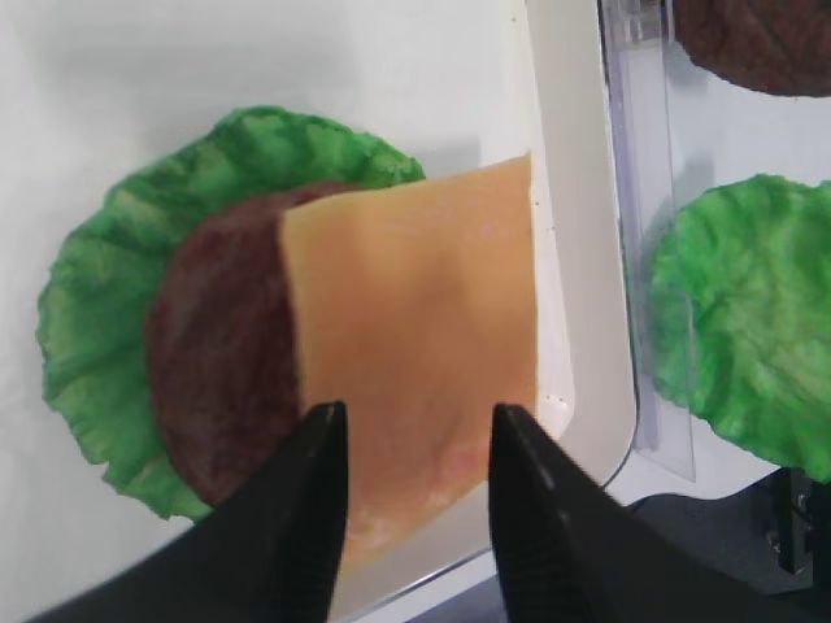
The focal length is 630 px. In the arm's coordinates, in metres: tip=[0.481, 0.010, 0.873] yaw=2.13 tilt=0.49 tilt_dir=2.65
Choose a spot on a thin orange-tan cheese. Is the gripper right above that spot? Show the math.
Thin orange-tan cheese: at (410, 275)
Where the gripper would land: (369, 390)
Offset right in the image ≈ 0.009 m
Offset up in the image ≈ 0.026 m
Image right, in the arm's axes = (cos(yaw), sin(yaw)) = (cos(2.13), sin(2.13)) = (-0.531, 0.848)
Image up, in the arm's axes = (-sin(yaw), cos(yaw)) = (-0.848, -0.531)
Move = offset right × image right + offset up × image up = 0.009 × (-0.531, 0.848) + 0.026 × (-0.848, -0.531) = (-0.027, -0.006) m
Goal = tip + move = (0.481, 0.010) + (-0.027, -0.006) = (0.454, 0.004) m
Length of the move = √((-0.027)² + (-0.006)²) = 0.028 m
Lined up (within 0.02 m)? 0.028 ≥ 0.02, so no
